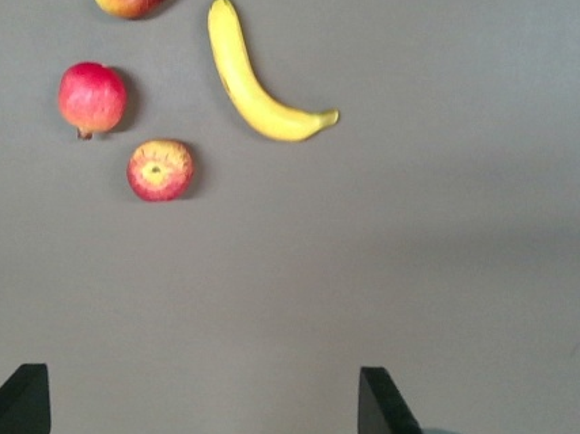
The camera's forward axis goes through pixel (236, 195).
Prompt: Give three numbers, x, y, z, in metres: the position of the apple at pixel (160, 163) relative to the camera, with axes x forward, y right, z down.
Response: (0.577, -0.083, -0.035)

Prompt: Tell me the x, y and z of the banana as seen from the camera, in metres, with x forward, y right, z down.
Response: (0.582, 0.041, -0.085)

